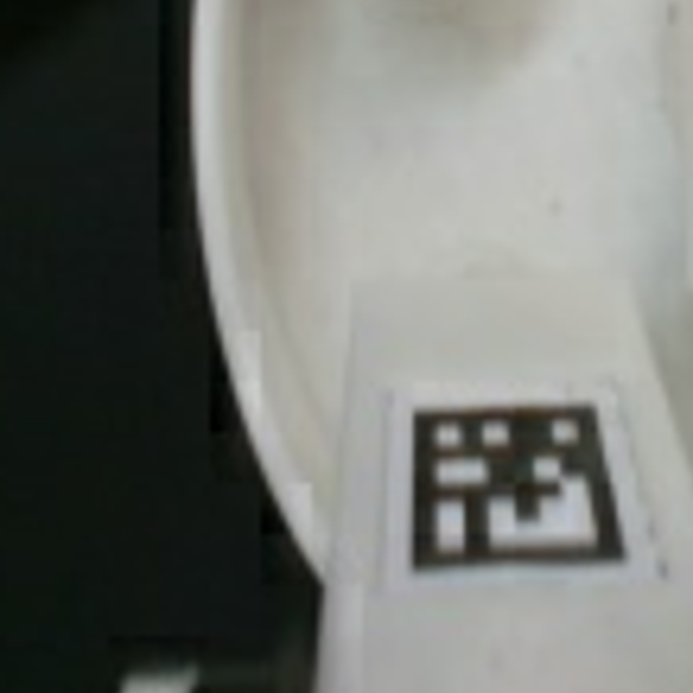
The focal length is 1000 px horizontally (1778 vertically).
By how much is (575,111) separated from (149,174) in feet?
0.228

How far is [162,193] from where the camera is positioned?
16.9 cm

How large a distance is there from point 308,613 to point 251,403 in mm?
44

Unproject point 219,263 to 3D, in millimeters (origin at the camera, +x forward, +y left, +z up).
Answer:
(138, 17, 6)

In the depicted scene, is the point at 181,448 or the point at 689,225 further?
the point at 181,448

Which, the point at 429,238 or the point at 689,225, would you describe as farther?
the point at 429,238

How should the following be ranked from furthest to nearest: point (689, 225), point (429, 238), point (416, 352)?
point (429, 238) > point (689, 225) > point (416, 352)

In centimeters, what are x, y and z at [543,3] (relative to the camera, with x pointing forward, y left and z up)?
(15.1, -3.0, 3.0)

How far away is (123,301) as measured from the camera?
17.2 cm

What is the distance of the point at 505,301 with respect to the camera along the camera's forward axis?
123 mm

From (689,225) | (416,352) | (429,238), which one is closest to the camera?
(416,352)

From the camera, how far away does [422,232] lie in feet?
0.518

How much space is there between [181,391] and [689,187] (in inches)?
3.38

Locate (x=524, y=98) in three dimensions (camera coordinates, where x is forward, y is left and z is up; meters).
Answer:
(0.154, -0.028, 0.022)

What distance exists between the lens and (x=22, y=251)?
172 mm

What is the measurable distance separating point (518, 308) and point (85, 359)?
0.272ft

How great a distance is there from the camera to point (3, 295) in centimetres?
17.4

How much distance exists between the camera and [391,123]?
0.156 meters

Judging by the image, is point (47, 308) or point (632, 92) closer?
point (632, 92)

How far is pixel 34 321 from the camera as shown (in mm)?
174

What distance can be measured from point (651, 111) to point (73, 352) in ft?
0.319

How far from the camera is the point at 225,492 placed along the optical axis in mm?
176

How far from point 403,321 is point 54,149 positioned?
74mm
